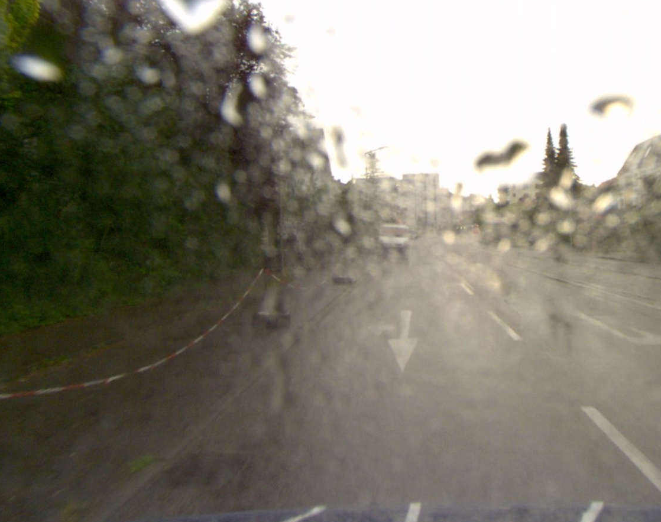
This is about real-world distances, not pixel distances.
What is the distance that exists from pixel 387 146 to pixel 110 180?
3656cm

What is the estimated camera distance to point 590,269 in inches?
830

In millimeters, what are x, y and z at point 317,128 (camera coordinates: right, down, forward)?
(-707, -11791, 48038)

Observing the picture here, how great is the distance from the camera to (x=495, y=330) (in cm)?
882

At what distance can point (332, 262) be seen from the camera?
80.5 ft

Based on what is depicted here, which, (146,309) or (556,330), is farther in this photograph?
(146,309)

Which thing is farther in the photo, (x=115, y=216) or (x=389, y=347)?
(x=115, y=216)

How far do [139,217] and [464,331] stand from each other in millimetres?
7496

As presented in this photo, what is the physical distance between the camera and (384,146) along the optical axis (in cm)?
4397

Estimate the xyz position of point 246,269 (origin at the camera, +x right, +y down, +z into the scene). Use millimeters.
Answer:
(-2832, 281, 20598)

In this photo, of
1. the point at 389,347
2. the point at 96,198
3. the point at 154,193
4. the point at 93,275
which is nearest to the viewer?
the point at 389,347

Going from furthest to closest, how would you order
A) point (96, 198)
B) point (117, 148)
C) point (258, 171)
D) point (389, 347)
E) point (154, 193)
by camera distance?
point (258, 171)
point (154, 193)
point (96, 198)
point (117, 148)
point (389, 347)

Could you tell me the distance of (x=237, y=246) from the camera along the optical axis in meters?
19.5

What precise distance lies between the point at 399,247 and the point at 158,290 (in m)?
20.7

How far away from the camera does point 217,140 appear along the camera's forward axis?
15.3 metres

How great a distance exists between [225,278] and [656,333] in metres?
13.5

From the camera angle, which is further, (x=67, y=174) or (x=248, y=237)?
(x=248, y=237)

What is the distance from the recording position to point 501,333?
856 centimetres

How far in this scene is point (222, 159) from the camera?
1441 cm

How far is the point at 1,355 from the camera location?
806 cm

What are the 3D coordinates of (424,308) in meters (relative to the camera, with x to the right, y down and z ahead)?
(2.18, 1.05, 11.79)

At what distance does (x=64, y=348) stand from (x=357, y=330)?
171 inches

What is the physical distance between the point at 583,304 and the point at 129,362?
29.6ft
